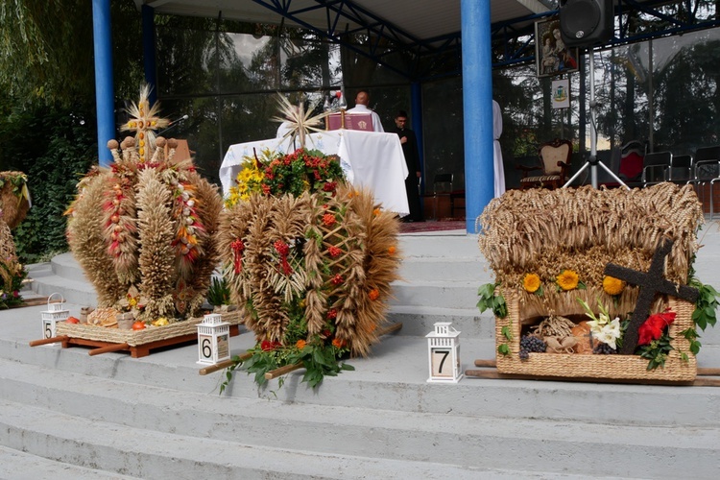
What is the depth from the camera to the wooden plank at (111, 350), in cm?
479.7
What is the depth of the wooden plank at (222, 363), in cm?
427.7
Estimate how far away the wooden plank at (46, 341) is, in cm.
516.4
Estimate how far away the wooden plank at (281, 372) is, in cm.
401.6
